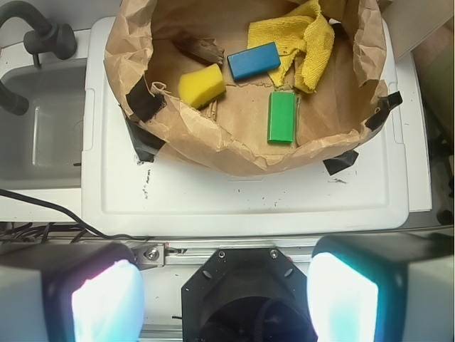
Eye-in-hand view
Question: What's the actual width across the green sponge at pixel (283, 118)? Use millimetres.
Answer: Somewhere near 33 mm.

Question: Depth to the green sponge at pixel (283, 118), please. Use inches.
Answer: It's about 11.1 in away.

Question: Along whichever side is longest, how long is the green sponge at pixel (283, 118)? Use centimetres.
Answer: It comes to about 6.4 cm.

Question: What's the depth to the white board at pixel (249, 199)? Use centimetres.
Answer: Depth: 28.7 cm.

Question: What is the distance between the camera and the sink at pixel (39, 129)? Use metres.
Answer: Roughly 0.312 m.

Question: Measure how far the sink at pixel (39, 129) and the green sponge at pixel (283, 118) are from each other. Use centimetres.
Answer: Around 33.0 cm.

